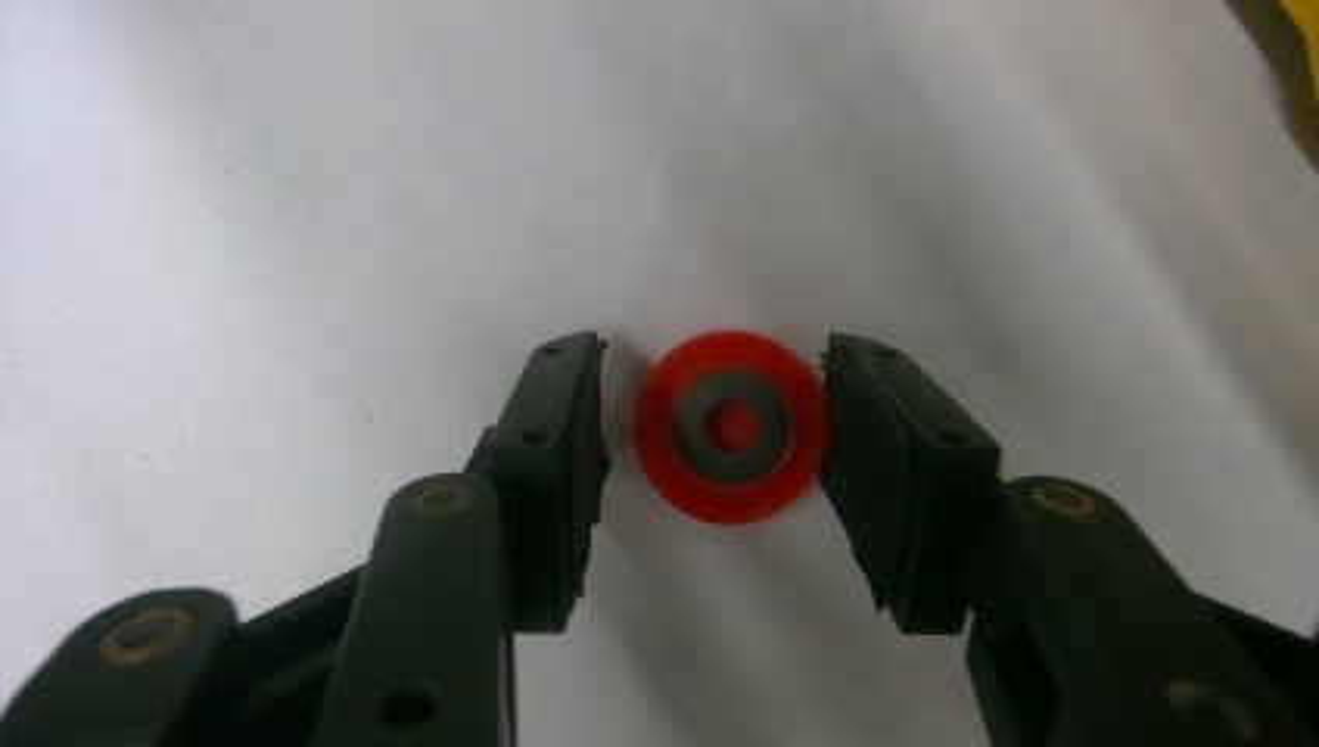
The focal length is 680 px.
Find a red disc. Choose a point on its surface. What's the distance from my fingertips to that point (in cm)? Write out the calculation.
Where the fingertips would meet: at (711, 412), depth ≈ 11.2 cm
Red disc: at (720, 350), depth ≈ 10.3 cm
Forward = object depth − fingertip depth = 10.3 − 11.2 = -0.9 cm
Right of the fingertips ≈ 0.1 cm
Down from the fingertips ≈ -1.0 cm
Distance = √(forward² + right² + down²) = √((-0.9)² + 0.1² + (-1.0)²) = 1.3 cm
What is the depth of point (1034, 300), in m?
0.111
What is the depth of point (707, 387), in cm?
10.3
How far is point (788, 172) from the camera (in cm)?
11.1
